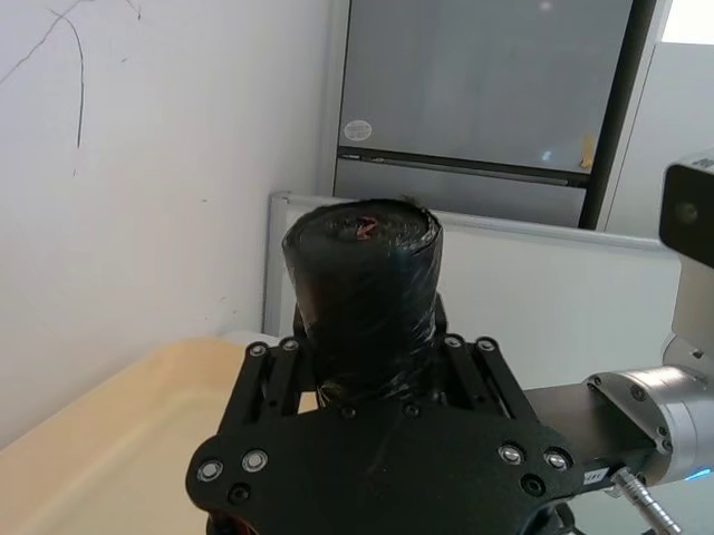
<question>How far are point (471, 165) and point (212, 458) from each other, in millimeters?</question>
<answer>1129 mm</answer>
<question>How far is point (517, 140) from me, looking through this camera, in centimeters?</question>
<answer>109.4 cm</answer>
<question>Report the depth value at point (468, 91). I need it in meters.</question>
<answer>1.082 m</answer>
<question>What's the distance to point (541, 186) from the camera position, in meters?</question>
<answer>1.112 m</answer>
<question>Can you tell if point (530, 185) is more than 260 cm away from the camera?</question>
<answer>no</answer>
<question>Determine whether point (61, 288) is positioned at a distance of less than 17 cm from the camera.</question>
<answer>no</answer>
